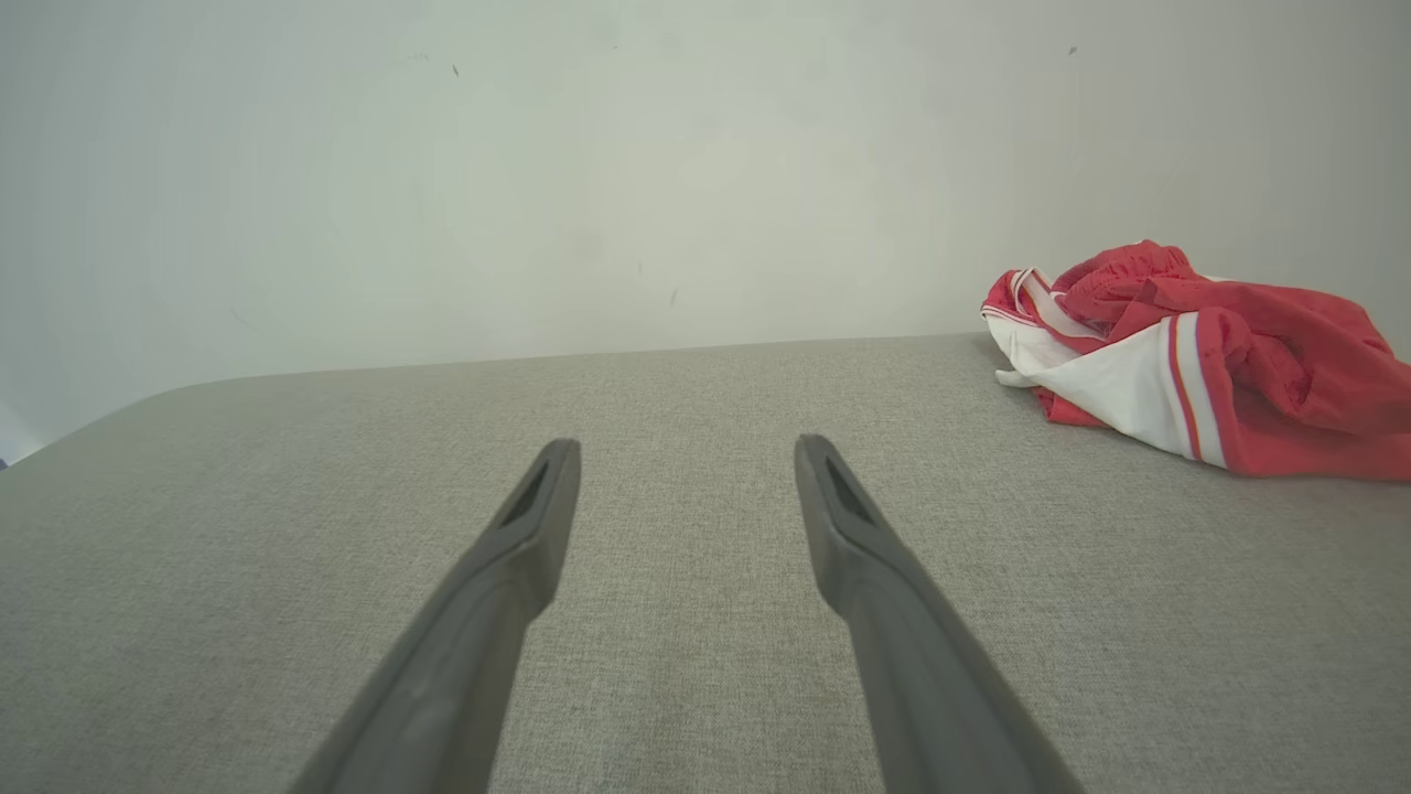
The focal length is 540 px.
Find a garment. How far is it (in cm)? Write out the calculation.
Position in the image: (1247, 373)
Edge pixels: (1179, 453), (1227, 281)
Size in the image = √((1227 - 1179)² + (453 - 281)²) = 179 px
True size ≈ 8.7 cm
Depth = focal length × true size / size in the image = 540 × 8.7 / 179 = 26.2 cm
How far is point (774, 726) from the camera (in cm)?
17.7
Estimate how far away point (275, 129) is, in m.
0.58
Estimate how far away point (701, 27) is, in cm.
49.8
